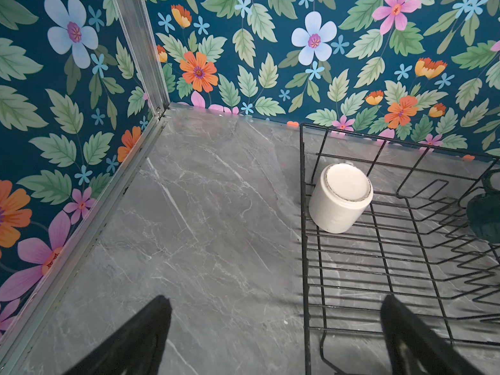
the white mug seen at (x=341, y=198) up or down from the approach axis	down
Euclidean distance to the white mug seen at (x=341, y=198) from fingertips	23.3 cm
